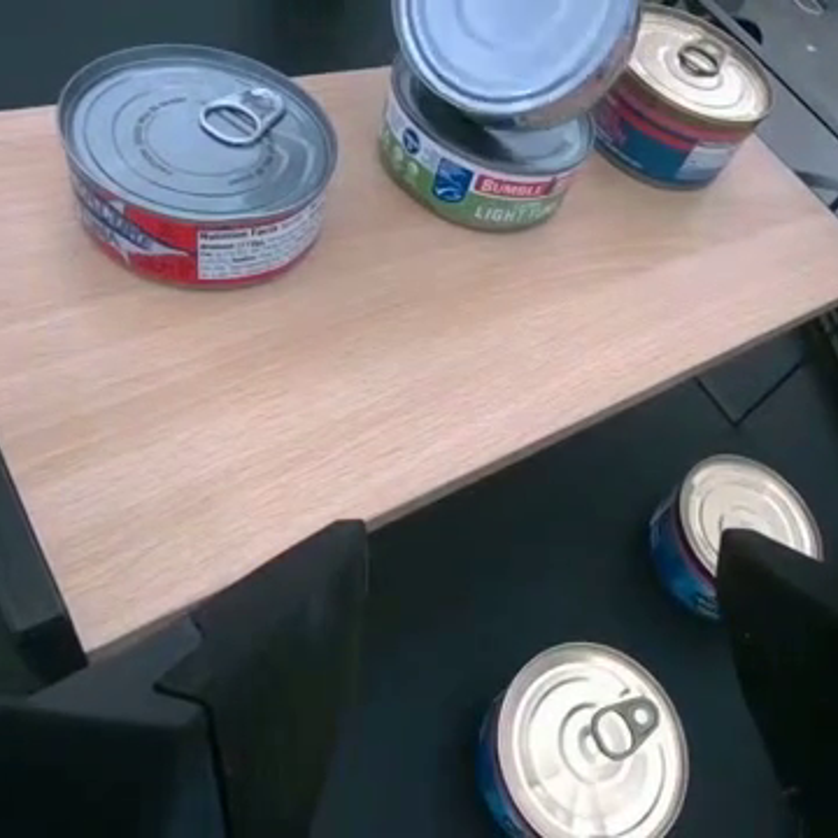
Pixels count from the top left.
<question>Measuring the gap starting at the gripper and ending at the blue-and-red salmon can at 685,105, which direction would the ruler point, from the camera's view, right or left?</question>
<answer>right</answer>
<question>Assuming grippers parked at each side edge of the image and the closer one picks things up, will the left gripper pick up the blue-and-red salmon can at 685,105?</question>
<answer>no</answer>
